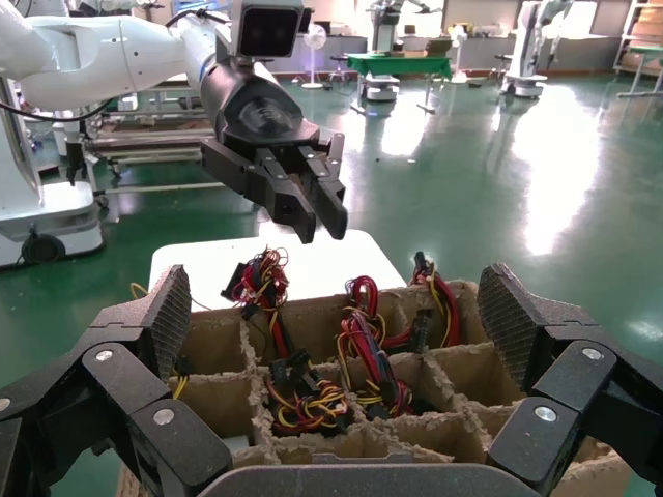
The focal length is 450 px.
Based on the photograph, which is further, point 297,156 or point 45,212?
point 45,212

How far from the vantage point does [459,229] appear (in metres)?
3.102

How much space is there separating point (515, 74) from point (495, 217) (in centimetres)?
463.3

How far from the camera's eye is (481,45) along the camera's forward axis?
7155 mm

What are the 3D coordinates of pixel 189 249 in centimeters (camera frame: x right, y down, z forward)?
(-36.1, 0.1, 112.2)

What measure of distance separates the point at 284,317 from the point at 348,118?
5.262 metres

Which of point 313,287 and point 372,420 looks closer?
point 372,420

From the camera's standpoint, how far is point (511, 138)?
504.0cm

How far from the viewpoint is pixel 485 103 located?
21.195 ft

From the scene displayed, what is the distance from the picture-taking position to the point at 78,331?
202.0 cm

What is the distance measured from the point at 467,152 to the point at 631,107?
3.604m

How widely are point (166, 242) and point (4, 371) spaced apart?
3.829 ft

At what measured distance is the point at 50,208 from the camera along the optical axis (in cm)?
230.0

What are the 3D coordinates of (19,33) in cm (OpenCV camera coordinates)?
(-32.6, -22.5, 45.0)

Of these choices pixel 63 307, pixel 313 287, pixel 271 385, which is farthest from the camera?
pixel 63 307

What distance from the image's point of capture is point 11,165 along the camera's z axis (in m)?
2.125

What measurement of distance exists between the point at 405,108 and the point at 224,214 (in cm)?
379.7

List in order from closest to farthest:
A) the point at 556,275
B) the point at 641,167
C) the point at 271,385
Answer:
the point at 271,385 < the point at 556,275 < the point at 641,167

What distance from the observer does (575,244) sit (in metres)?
3.008

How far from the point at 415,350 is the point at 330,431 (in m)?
0.138

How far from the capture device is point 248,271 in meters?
0.480

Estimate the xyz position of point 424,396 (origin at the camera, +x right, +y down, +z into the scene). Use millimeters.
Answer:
(96, 154, 475)

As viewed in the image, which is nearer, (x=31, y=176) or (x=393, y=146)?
(x=31, y=176)
